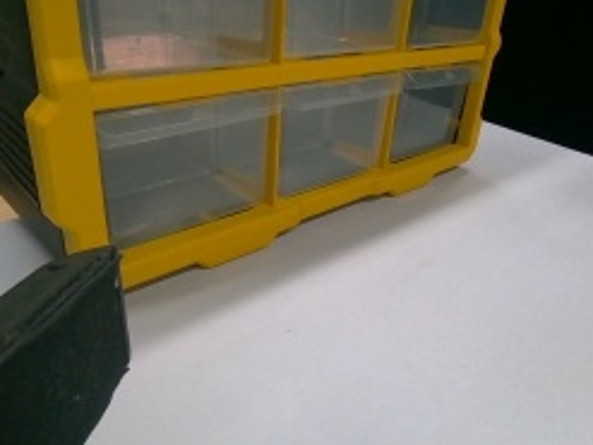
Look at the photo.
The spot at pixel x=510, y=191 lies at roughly 47.9 centimeters from the camera.
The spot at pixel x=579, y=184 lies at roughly 50.7 centimeters from the camera.
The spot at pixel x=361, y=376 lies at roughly 25.9 centimeters from the camera.
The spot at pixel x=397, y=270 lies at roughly 34.6 centimeters from the camera.
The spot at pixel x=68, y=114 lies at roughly 23.6 centimeters from the camera.
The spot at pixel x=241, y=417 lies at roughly 23.2 centimeters from the camera.
